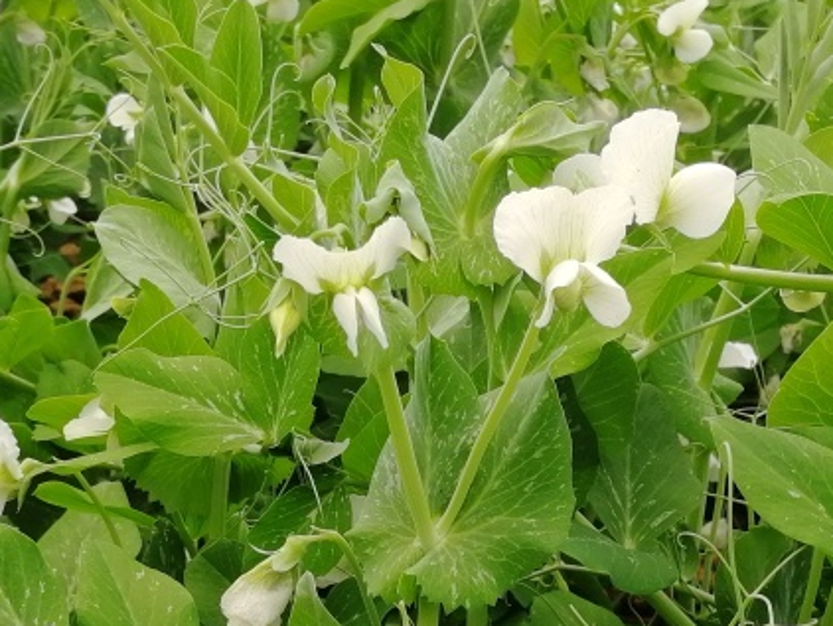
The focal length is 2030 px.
The estimated width of the broad green leaf at (486, 506) is 5 cm.
From the image, the width of the white pea flower at (656, 176) is estimated at 3 cm.
The plant stem at (490, 425) is at a depth of 39 cm.
